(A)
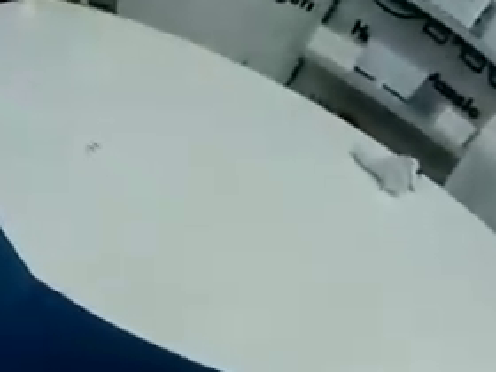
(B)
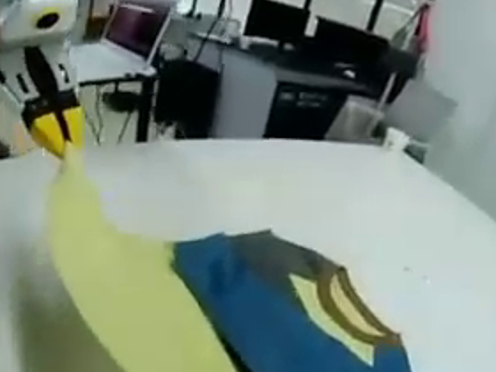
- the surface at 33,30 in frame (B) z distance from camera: 282 millimeters
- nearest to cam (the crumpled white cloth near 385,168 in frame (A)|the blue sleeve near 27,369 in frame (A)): the blue sleeve
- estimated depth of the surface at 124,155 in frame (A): 418 millimeters
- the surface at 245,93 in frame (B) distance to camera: 2509 millimeters
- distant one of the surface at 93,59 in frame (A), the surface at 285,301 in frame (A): the surface at 93,59 in frame (A)
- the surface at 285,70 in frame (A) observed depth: 2493 millimeters
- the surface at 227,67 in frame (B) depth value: 2638 millimeters
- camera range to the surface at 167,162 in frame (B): 689 millimeters
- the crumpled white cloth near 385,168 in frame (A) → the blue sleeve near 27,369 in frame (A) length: 660 millimeters
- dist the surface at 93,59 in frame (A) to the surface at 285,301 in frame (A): 547 millimeters
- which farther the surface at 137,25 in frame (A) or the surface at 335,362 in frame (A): the surface at 137,25 in frame (A)
